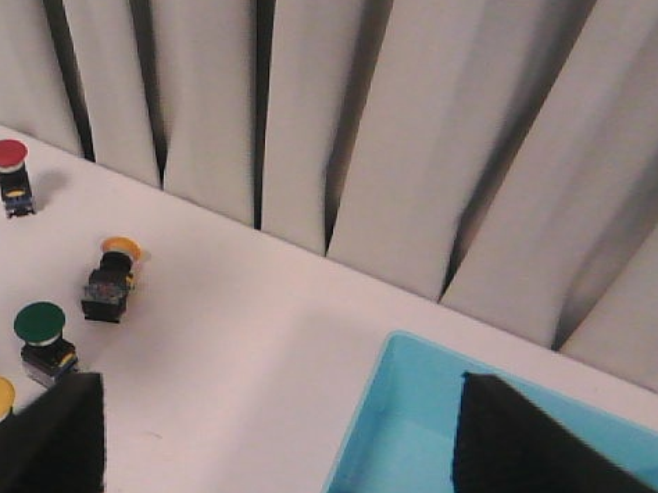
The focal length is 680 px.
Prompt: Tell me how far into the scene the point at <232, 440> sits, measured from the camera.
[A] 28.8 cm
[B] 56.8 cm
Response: [B]

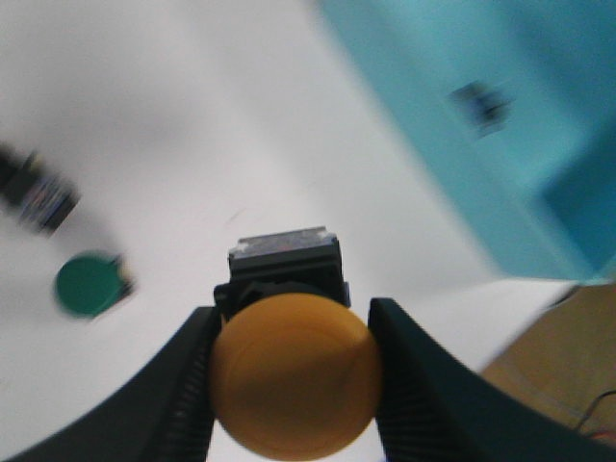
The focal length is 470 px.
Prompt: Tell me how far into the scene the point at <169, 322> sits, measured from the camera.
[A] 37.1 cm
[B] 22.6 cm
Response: [A]

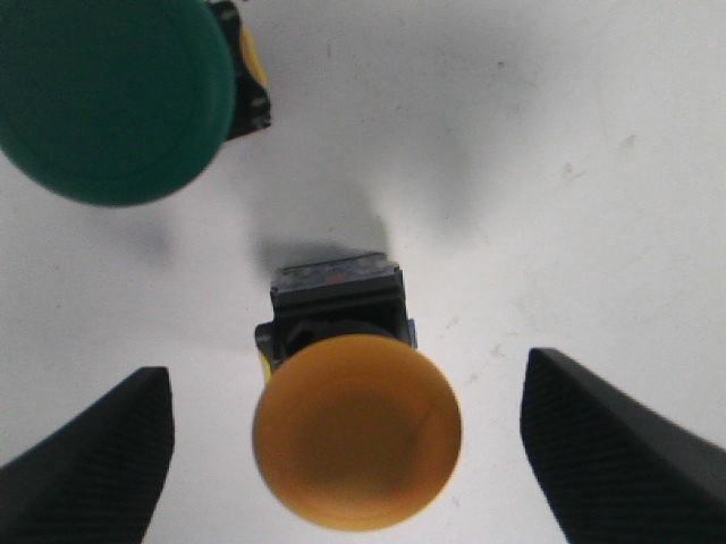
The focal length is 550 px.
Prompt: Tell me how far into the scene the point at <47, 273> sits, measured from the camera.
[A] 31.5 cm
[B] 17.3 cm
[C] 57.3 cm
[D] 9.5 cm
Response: [B]

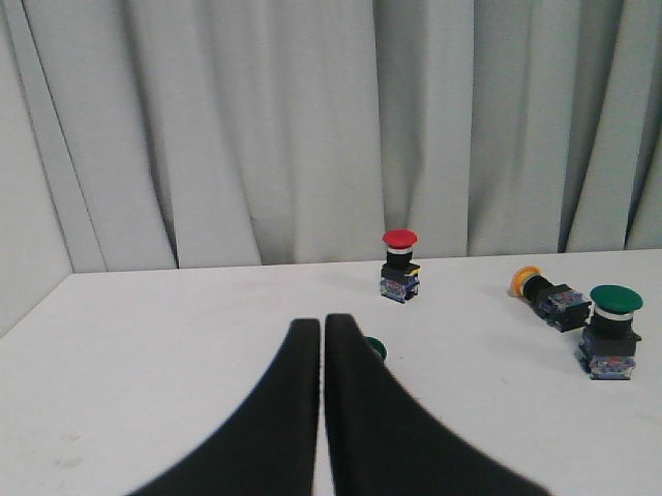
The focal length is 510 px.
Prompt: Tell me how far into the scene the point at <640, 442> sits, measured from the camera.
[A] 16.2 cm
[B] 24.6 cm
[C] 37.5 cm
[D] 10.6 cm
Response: [C]

